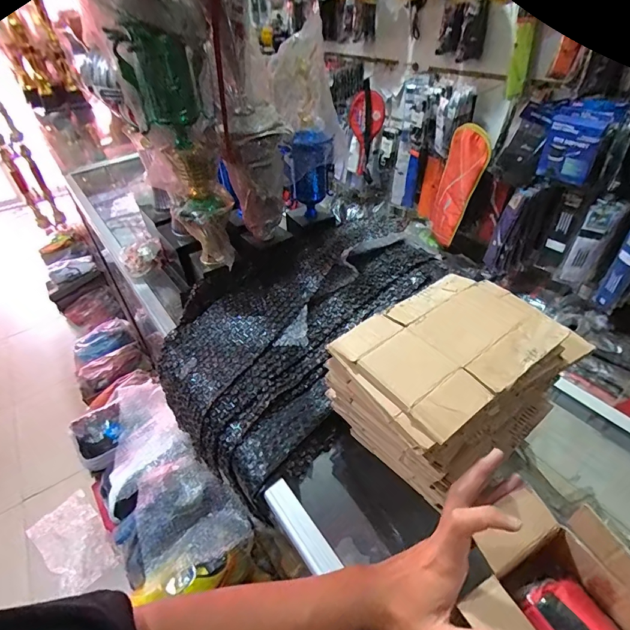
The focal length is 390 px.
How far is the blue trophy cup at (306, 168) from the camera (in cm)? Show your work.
Edge pixels: (309, 129), (309, 219)
Actual span ≈ 17.1 cm
Span in pixels = 219 − 129 = 90 px
Distance = focal length × actual span / span in pixels = 390 × 17.1 / 90 = 74.1 cm
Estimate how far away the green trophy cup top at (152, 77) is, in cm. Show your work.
Edge pixels: (138, 22), (183, 149)
Actual span ≈ 17.9 cm
Span in pixels = √((183 − 138)² + (149 − 22)²) = 135 px
Distance = focal length × actual span / span in pixels = 390 × 17.9 / 135 = 51.7 cm
